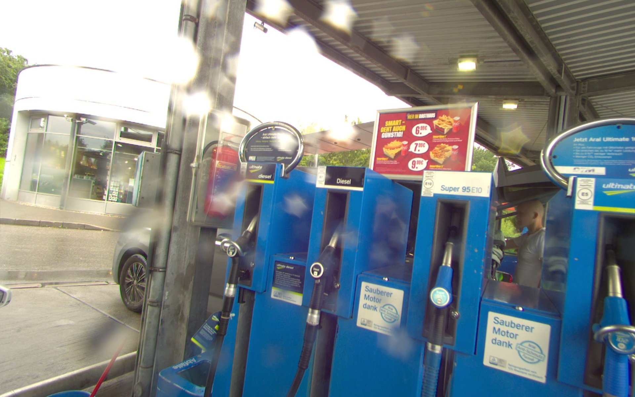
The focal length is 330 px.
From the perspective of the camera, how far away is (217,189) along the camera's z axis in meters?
1.83

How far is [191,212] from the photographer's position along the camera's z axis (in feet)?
6.50

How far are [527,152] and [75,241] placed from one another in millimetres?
16193

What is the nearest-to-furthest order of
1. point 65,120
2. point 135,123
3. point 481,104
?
point 481,104, point 135,123, point 65,120

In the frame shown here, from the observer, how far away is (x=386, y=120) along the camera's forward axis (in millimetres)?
1284

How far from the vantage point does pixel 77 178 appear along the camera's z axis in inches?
531

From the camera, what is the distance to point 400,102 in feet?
4.53

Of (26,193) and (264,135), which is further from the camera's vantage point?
(26,193)

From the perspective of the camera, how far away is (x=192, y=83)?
1.97 metres

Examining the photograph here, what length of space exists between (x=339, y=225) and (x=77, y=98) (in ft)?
48.7

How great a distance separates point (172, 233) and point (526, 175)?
3417 mm

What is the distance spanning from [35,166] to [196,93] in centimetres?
1688

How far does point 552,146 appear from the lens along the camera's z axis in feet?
24.1

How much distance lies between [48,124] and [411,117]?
670 inches

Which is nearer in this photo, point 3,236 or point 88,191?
point 3,236

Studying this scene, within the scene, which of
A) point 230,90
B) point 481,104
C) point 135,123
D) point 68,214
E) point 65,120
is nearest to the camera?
point 481,104

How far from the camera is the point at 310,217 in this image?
1543 mm

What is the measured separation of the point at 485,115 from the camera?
4.06 feet

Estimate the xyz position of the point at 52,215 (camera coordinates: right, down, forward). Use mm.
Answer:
(-8381, 247, 10245)

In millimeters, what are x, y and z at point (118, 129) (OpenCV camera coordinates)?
(-8045, -3001, 13092)

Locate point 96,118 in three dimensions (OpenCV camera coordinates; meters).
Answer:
(-8.86, -3.40, 13.01)

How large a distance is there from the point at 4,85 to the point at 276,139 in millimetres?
46453

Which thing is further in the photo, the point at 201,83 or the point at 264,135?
the point at 201,83
